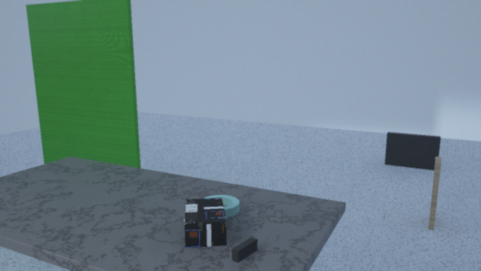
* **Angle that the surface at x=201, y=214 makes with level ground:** 0 degrees
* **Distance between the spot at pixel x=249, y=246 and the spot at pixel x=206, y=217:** 5.0 inches
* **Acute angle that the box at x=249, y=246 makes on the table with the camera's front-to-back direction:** 39 degrees
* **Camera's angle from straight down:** 78 degrees
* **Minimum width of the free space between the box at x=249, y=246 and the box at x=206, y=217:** 2.1 inches
